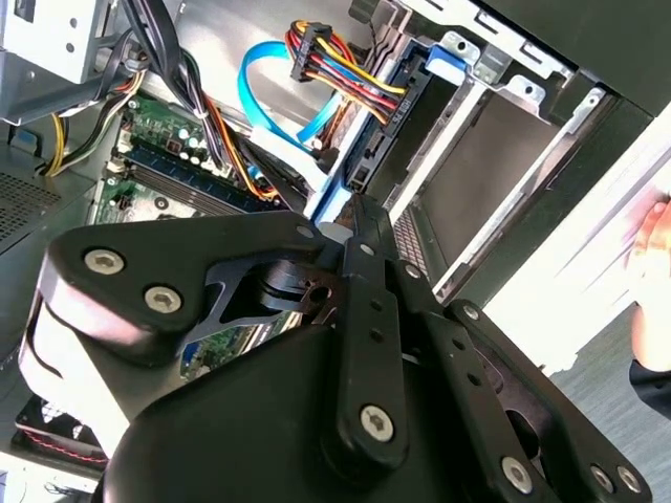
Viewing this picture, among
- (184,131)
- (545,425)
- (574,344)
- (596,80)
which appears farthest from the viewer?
(574,344)

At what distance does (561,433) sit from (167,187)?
32.7cm

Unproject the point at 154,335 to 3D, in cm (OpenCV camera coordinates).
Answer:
(-2.9, 1.4, 6.6)

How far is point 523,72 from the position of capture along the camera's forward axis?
17.5 cm

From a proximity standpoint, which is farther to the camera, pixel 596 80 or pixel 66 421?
pixel 66 421

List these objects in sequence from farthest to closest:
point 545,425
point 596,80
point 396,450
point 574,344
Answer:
point 574,344 > point 596,80 > point 545,425 > point 396,450

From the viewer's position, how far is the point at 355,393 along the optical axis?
0.07 m

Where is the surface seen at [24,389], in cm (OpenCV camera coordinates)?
(-25.2, 11.4, 33.4)

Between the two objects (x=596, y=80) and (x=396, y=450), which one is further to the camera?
(x=596, y=80)

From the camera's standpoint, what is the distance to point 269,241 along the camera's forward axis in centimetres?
10.3

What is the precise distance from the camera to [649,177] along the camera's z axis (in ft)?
1.19

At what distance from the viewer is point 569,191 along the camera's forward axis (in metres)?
0.18

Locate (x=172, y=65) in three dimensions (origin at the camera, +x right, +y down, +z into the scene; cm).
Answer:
(-9.0, -10.2, 22.9)

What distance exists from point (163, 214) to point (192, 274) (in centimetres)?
32.0

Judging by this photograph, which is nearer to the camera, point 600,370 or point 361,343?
point 361,343

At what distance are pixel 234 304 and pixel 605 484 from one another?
0.09 meters

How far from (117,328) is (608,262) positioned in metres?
0.46

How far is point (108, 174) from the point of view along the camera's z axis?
0.35 metres

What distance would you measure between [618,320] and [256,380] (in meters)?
1.82

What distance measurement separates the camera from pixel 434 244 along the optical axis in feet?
0.98

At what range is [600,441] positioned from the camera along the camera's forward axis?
89 mm

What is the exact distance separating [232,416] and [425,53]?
17.5cm

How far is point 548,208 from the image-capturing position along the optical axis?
0.618 ft
